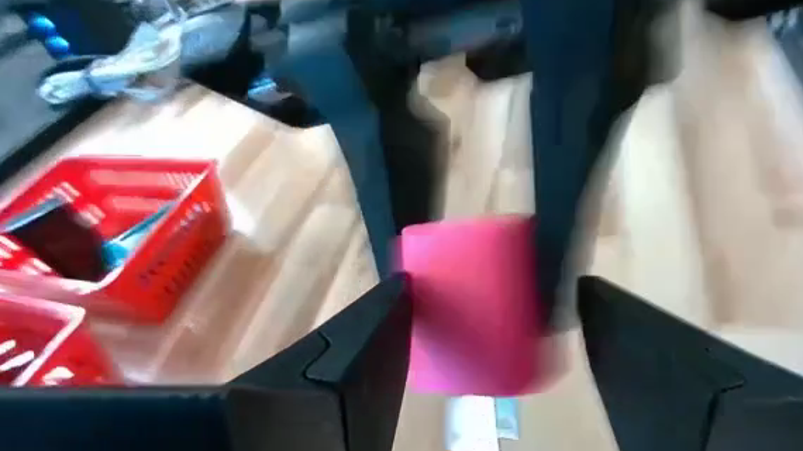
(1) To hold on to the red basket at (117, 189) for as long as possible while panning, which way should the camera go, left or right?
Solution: left
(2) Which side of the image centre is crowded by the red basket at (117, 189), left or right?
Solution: left
